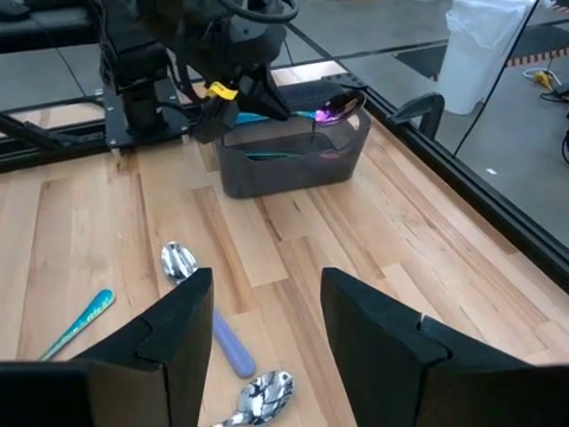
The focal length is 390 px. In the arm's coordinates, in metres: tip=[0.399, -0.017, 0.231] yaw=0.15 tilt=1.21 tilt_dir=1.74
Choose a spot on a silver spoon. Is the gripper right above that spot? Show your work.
Silver spoon: at (267, 393)
Spot straight below the gripper: below the image
Gap right in the image: about 0.001 m
Gap up in the image: about 0.067 m
Image right, in the arm's axes = (cos(yaw), sin(yaw)) = (cos(0.15), sin(0.15)) = (0.989, 0.149)
Image up, in the arm's axes = (-sin(yaw), cos(yaw)) = (-0.149, 0.989)
Move = gap right * image right + gap up * image up = 0.001 * (0.989, 0.149) + 0.067 * (-0.149, 0.989) = (-0.009, 0.066) m
Goal = tip + move = (0.399, -0.017) + (-0.009, 0.066) = (0.390, 0.049) m
Length of the move = sqrt((-0.009)^2 + 0.066^2) = 0.067 m
Lined up (within 0.02 m)? 0.067 >= 0.02, so no
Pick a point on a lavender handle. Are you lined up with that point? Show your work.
Lavender handle: at (241, 359)
Spot straight below the gripper: below the image
Gap right in the image: about -0.019 m
Gap up in the image: about 0.100 m
Image right, in the arm's axes = (cos(yaw), sin(yaw)) = (cos(0.15), sin(0.15)) = (0.989, 0.149)
Image up, in the arm's axes = (-sin(yaw), cos(yaw)) = (-0.149, 0.989)
Move = gap right * image right + gap up * image up = -0.019 * (0.989, 0.149) + 0.100 * (-0.149, 0.989) = (-0.034, 0.096) m
Goal = tip + move = (0.399, -0.017) + (-0.034, 0.096) = (0.365, 0.079) m
Length of the move = sqrt((-0.034)^2 + 0.096^2) = 0.102 m
Lined up (within 0.02 m)? 0.102 >= 0.02, so no
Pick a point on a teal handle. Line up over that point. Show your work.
Teal handle: at (103, 300)
Spot straight below the gripper: below the image
Gap right in the image: about -0.159 m
Gap up in the image: about 0.168 m
Image right, in the arm's axes = (cos(yaw), sin(yaw)) = (cos(0.15), sin(0.15)) = (0.989, 0.149)
Image up, in the arm's axes = (-sin(yaw), cos(yaw)) = (-0.149, 0.989)
Move = gap right * image right + gap up * image up = -0.159 * (0.989, 0.149) + 0.168 * (-0.149, 0.989) = (-0.182, 0.142) m
Goal = tip + move = (0.399, -0.017) + (-0.182, 0.142) = (0.217, 0.125) m
Length of the move = sqrt((-0.182)^2 + 0.142^2) = 0.231 m
Lined up before the move (within 0.02 m)? 0.231 >= 0.02, so no
